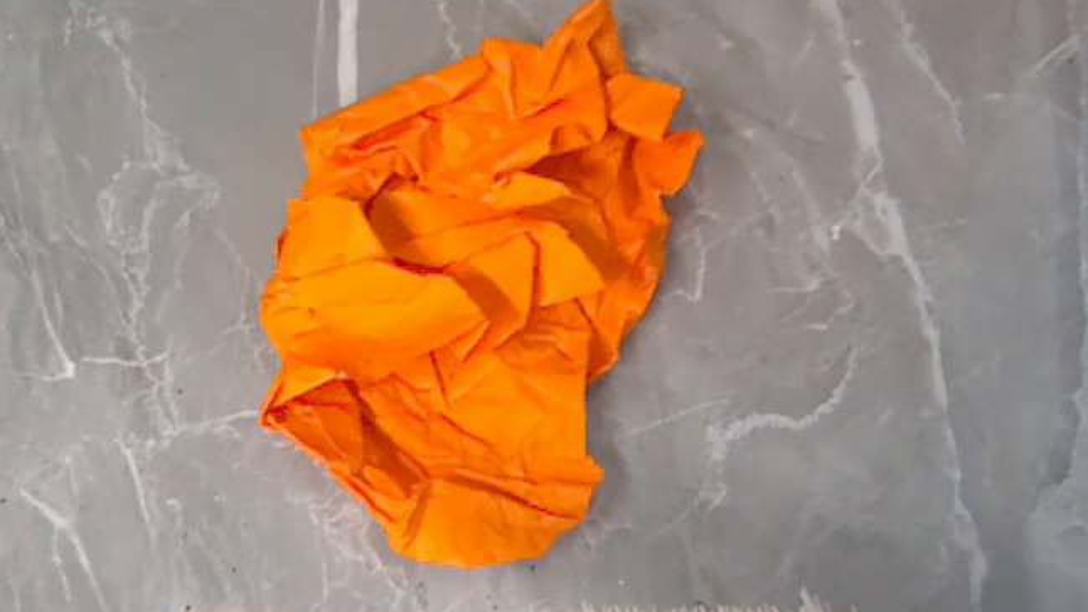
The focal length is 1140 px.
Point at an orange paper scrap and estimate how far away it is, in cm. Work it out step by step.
Location: (475, 238)
Edge pixels: (384, 527), (529, 48)
Size in pixels = √((529 − 384)² + (527 − 48)²) = 500 px
Actual size ≈ 11.1 cm
Depth = focal length × actual size ÷ size in pixels = 1140 × 11.1 ÷ 500 = 25.3 cm
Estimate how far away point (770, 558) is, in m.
0.25
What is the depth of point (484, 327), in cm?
24.2
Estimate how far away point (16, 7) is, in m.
0.29
